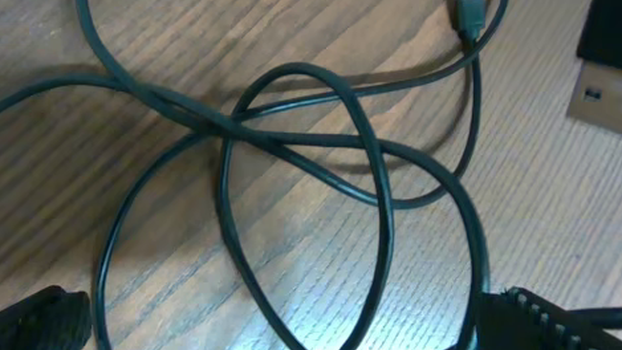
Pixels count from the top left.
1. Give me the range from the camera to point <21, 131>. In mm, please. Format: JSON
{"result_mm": 163}
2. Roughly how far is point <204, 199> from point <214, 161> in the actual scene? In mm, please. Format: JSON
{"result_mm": 17}
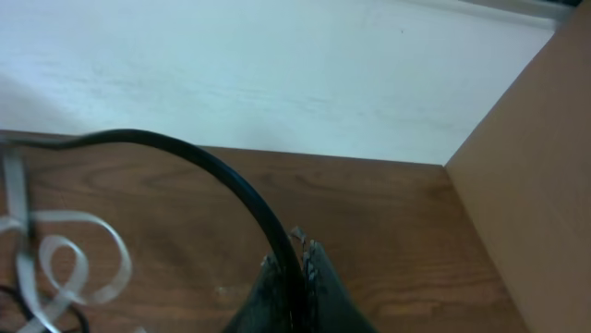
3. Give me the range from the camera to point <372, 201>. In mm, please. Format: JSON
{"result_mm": 649}
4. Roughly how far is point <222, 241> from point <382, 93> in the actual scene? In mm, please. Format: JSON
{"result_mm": 414}
